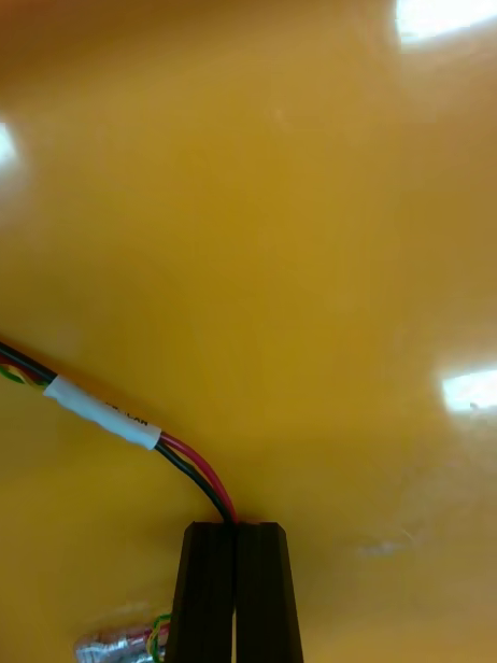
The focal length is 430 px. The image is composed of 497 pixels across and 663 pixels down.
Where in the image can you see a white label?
(101, 412)

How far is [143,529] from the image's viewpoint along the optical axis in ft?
0.342

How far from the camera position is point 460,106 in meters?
0.071

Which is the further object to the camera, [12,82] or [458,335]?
[458,335]

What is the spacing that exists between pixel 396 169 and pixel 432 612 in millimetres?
121

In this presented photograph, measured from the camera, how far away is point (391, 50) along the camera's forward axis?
68 millimetres

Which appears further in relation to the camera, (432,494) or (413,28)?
(432,494)

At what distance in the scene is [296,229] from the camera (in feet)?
0.256

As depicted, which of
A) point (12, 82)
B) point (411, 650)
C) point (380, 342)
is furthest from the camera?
point (411, 650)

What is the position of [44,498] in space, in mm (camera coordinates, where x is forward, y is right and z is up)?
(100, -49, -40)

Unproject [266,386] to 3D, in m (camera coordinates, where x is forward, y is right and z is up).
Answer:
(0.090, 0.004, -0.012)

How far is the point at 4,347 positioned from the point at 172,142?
0.169 feet

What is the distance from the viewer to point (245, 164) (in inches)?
2.88

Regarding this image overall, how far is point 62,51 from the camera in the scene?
0.065m

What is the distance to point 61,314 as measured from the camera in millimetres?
82

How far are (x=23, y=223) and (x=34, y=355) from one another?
0.087 ft

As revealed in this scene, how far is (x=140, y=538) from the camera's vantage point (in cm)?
10.6

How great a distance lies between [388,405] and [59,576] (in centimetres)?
9.5
